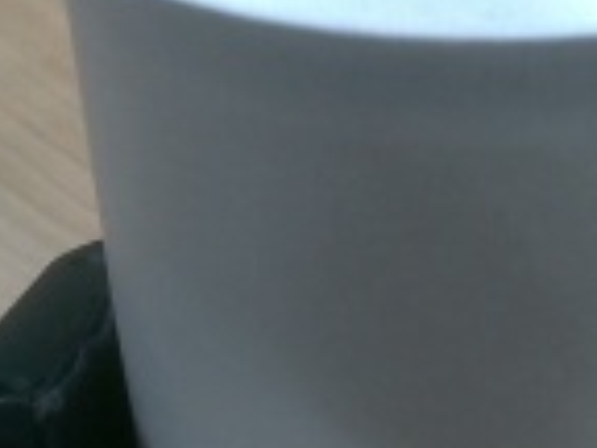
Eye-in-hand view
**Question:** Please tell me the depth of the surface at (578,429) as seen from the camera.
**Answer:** 5.4 cm

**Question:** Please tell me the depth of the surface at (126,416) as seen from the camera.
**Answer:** 7.8 cm

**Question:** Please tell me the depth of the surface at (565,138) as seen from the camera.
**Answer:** 4.4 cm

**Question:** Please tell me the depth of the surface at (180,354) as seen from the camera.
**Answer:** 6.1 cm

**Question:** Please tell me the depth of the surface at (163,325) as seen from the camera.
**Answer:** 6.2 cm

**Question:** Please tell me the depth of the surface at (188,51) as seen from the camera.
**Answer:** 4.9 cm

